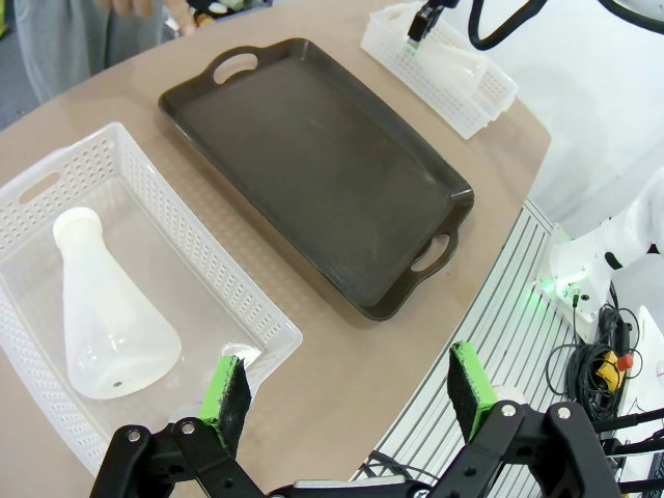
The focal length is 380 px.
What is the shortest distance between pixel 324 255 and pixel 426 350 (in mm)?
169

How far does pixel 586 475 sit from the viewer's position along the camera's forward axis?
62mm

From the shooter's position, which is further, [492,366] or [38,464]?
[492,366]

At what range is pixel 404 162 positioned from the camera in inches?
21.12

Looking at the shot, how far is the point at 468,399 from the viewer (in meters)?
0.108

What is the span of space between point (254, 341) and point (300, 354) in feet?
0.162

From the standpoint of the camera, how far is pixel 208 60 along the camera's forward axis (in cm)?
49.0

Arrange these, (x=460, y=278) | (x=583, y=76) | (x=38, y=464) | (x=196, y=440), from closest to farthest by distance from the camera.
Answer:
(x=196, y=440) < (x=38, y=464) < (x=460, y=278) < (x=583, y=76)

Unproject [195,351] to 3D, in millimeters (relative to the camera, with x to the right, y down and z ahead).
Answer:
(-133, 95, 344)

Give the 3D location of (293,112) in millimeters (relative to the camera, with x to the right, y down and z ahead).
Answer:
(-53, -197, 497)

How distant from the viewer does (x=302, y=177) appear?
1.511ft

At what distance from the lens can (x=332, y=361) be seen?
390 mm

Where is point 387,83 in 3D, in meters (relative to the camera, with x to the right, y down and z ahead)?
(0.098, -0.298, 0.609)

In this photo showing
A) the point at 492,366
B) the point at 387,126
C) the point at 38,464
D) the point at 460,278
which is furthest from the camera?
the point at 492,366

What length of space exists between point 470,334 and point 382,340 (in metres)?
0.303

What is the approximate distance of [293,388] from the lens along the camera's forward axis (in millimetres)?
364

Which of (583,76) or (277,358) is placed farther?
(583,76)

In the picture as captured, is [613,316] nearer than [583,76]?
Yes

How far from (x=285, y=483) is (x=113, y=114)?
0.477 m

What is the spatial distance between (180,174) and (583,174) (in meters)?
1.585

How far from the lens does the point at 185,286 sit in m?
0.364

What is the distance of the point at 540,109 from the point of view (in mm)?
1302

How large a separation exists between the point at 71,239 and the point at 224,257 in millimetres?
149
